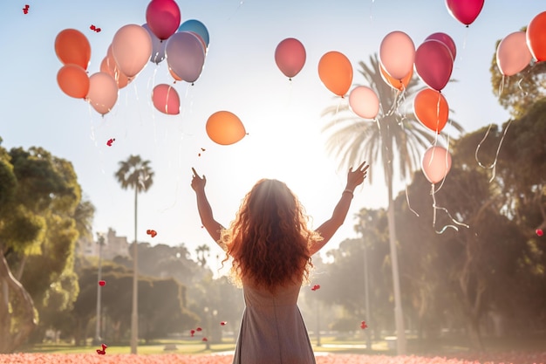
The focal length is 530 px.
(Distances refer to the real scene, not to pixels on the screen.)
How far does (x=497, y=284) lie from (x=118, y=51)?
2942 centimetres

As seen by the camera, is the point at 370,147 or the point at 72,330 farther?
the point at 72,330

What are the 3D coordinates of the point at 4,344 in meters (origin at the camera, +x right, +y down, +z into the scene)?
(-11.13, 6.73, 21.98)

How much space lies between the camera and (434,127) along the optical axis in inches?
325

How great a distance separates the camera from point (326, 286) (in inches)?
2207

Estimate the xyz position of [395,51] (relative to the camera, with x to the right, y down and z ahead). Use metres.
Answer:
(1.79, -1.91, 7.73)

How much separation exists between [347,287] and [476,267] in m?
25.9

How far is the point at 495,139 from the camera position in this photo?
87.4ft

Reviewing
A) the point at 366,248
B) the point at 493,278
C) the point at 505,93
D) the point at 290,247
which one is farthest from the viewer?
the point at 366,248

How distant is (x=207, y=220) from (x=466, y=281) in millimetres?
30711

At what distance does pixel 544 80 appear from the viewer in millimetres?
18781

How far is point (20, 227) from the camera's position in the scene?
2383 centimetres

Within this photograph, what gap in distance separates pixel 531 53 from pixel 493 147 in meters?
19.6

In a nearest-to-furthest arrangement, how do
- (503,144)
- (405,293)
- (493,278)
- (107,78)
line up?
(107,78)
(503,144)
(493,278)
(405,293)

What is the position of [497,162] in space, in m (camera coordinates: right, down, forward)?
(11.09, -0.95, 26.16)

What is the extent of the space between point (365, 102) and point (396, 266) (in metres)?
13.9

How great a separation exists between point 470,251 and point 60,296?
30.5 m

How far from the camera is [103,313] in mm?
60906

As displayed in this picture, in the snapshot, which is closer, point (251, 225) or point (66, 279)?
point (251, 225)

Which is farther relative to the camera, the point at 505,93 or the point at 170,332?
the point at 170,332

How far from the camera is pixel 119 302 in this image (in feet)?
192

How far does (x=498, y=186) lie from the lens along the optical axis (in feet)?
96.1

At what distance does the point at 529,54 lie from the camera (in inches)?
337
